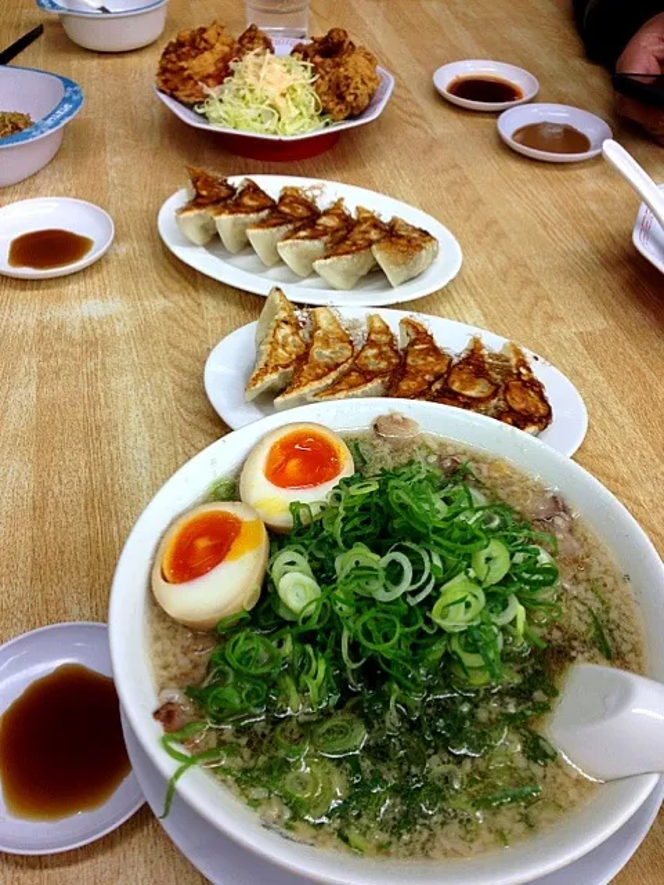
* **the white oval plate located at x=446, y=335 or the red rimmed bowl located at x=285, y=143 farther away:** the red rimmed bowl
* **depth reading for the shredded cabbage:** 34.7 in
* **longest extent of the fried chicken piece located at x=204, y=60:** 3.4 in
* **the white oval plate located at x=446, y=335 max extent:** 8.5 in
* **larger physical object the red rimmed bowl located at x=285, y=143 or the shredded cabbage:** the red rimmed bowl
